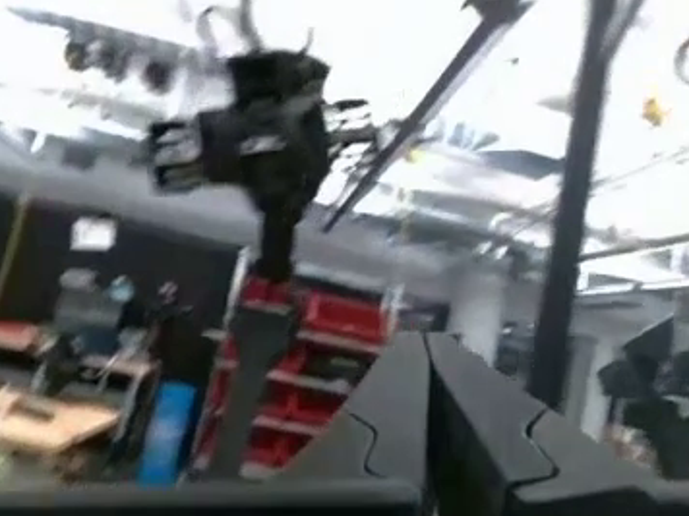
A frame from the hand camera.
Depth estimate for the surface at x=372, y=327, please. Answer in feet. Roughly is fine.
Looks like 16 ft.
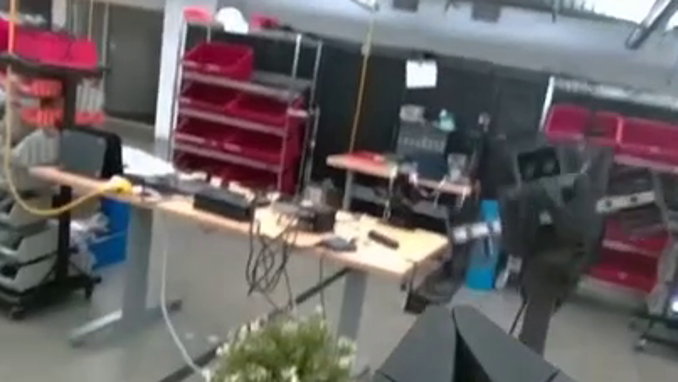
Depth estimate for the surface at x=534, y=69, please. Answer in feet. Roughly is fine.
Looks like 15 ft.
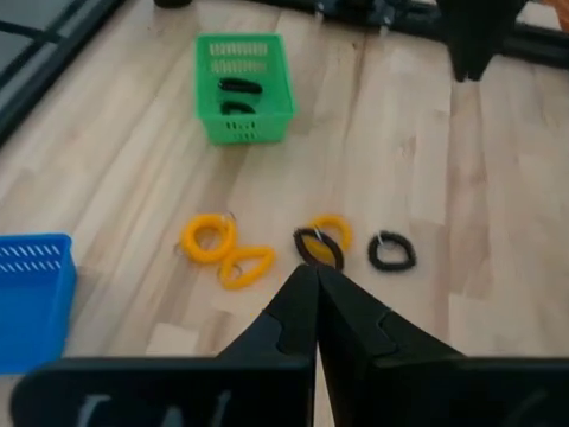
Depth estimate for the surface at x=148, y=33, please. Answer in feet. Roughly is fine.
Looks like 2 ft.
